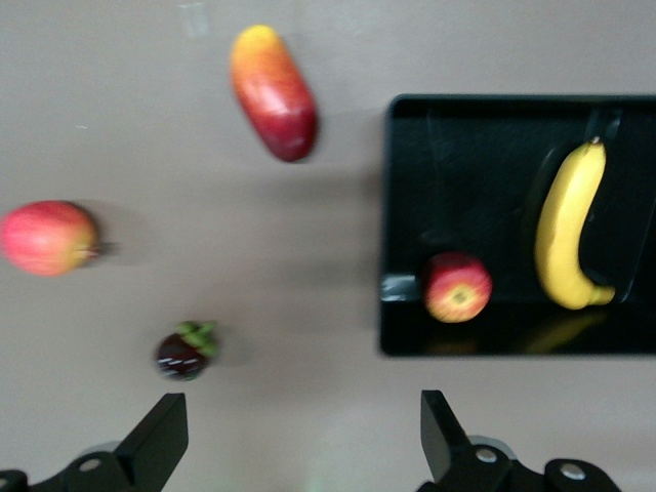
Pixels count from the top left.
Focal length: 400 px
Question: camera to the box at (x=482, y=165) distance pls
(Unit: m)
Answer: 0.418 metres.

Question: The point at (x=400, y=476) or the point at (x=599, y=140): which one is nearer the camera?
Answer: The point at (x=599, y=140).

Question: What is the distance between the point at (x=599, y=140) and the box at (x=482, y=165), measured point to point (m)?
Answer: 0.113 metres.

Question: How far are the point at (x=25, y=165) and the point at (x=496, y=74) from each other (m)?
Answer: 0.498 metres.

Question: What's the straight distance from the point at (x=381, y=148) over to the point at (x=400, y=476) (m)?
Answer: 0.473 metres.

